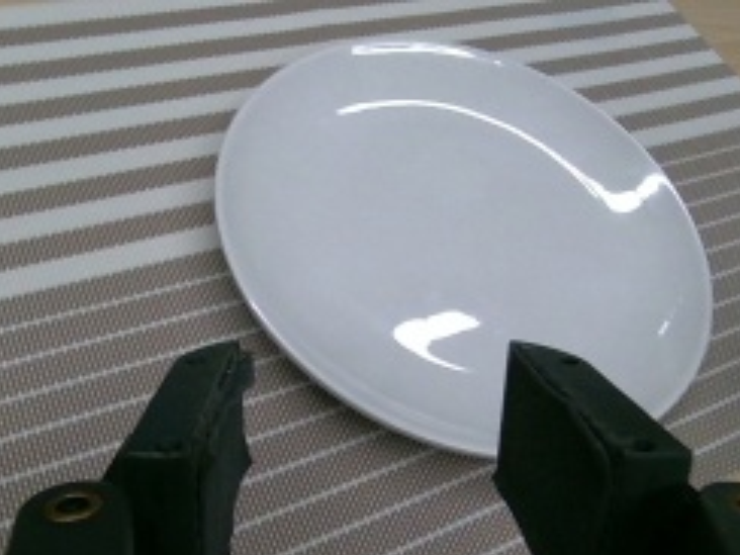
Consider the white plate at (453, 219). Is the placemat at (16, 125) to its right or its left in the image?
left
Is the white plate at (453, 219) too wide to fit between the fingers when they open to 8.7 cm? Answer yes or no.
yes
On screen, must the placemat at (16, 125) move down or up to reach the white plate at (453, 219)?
down
